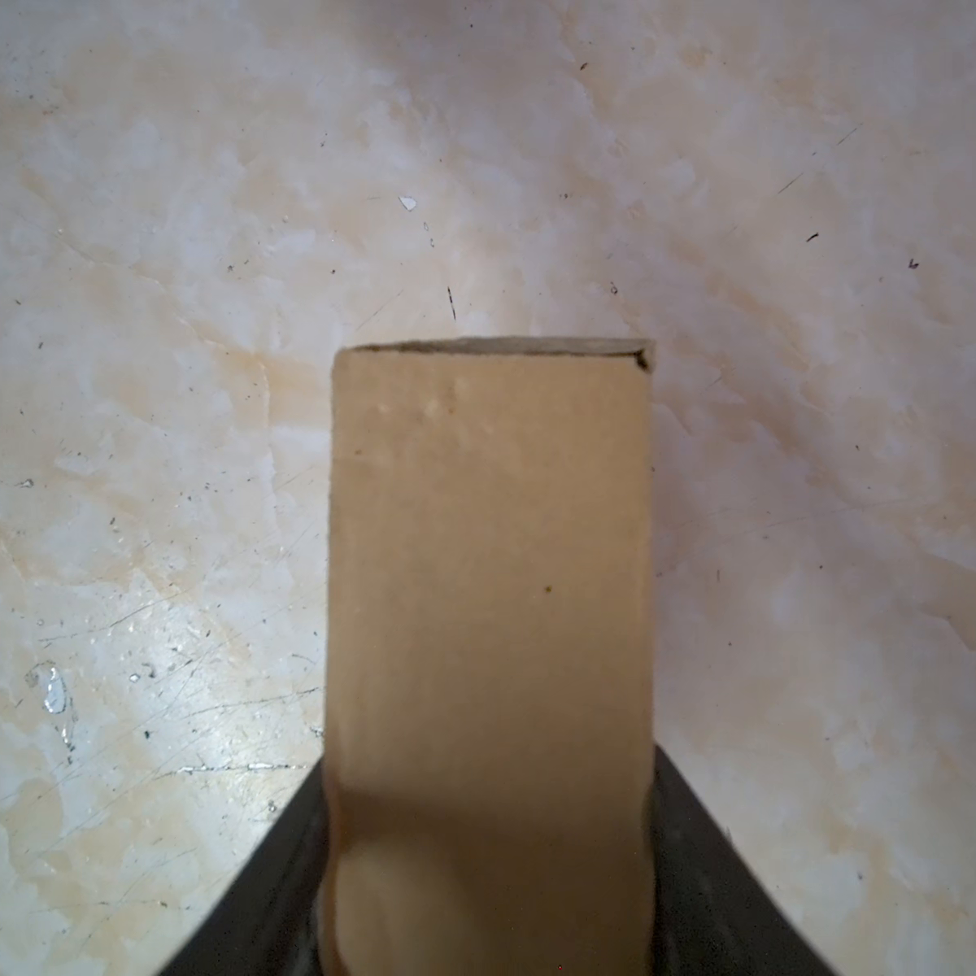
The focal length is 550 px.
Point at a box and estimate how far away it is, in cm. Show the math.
Pixel: (490, 737)
Edges: (328, 657), (651, 657)
Apparent size = 651 − 328 = 323 px
Physical size ≈ 4.8 cm
Distance = focal length × physical size / apparent size = 550 × 4.8 / 323 = 8.2 cm
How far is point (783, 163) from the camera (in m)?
0.25
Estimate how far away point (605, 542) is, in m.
0.08
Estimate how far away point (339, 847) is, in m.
0.08
